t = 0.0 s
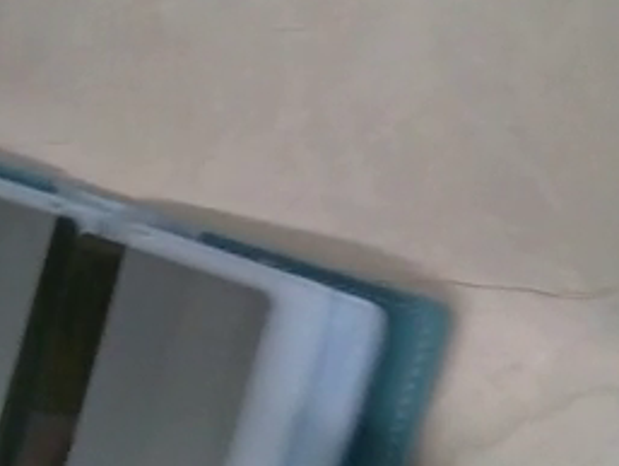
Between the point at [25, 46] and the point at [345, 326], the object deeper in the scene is the point at [25, 46].
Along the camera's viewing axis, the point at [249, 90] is 8 in out.
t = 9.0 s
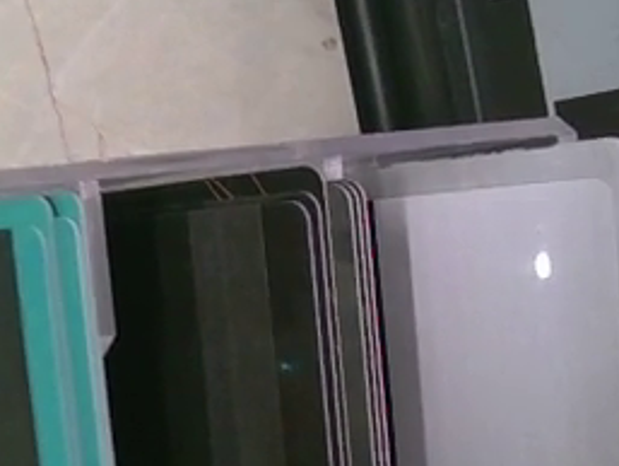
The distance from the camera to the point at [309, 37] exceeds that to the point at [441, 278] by 2 in.
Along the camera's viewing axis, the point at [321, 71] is 8 in out.
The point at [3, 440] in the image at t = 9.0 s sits 5 in from the camera.
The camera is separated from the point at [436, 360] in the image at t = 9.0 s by 5 in.
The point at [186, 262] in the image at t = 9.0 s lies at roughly 5 in from the camera.
